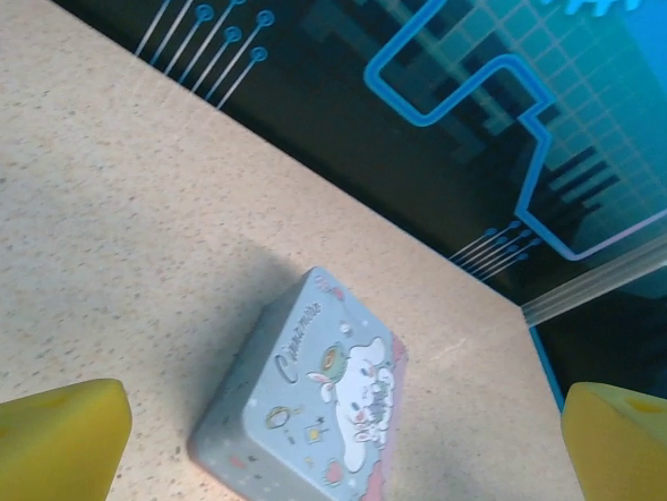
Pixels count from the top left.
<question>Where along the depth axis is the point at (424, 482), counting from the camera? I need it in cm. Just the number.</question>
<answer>46.1</answer>
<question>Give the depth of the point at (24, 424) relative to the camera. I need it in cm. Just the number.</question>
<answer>7.1</answer>
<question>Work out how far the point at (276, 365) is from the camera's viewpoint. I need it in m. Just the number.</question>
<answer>0.310</answer>
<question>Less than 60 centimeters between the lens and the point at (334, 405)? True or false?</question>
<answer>true</answer>
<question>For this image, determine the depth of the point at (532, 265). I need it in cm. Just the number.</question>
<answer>87.5</answer>
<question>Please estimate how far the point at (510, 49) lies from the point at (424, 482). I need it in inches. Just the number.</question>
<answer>20.3</answer>
